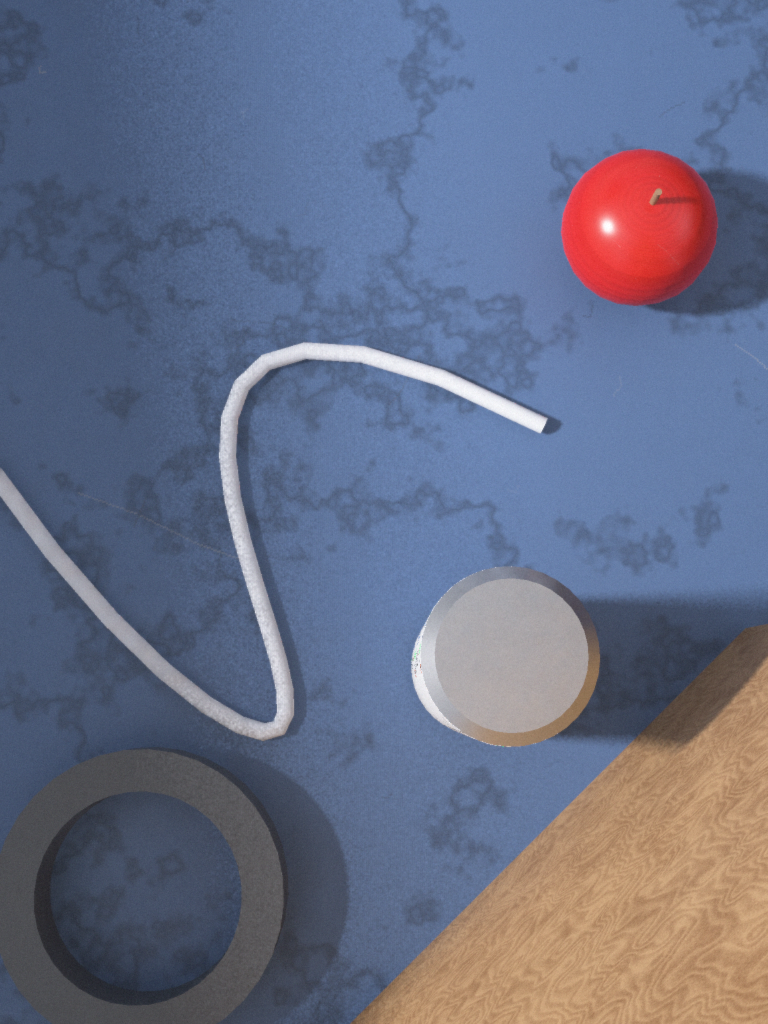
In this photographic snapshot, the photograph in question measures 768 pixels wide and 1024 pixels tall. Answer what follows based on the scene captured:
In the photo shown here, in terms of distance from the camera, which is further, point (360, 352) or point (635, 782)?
point (360, 352)

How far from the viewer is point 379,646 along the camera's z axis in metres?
0.521

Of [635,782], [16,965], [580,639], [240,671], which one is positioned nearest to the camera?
[580,639]

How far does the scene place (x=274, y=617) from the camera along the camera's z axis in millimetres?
519

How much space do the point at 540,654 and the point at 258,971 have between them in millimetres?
181

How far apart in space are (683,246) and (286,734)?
23.9cm

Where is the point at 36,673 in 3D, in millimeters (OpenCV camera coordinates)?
(-136, 63, 520)

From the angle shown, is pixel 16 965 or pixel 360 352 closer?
pixel 16 965

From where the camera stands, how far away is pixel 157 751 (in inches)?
19.36

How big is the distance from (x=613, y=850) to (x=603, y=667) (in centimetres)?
13.6

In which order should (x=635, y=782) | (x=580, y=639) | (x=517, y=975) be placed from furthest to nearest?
(x=635, y=782)
(x=580, y=639)
(x=517, y=975)

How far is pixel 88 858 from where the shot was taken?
1.672ft

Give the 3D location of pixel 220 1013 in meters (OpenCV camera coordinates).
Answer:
(-0.059, 0.181, 0.479)

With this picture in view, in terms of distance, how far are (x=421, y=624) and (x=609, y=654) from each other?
7.5cm

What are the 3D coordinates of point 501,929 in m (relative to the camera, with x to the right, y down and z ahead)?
(0.038, 0.134, 0.424)

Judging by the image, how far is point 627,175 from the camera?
494 mm

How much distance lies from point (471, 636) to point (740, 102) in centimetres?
29.2

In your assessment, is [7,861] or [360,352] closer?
[7,861]

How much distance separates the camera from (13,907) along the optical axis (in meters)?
0.484

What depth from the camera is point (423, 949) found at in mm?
505

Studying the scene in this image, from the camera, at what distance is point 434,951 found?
0.485m

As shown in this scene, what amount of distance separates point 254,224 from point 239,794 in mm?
229

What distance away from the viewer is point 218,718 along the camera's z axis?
51.1 cm
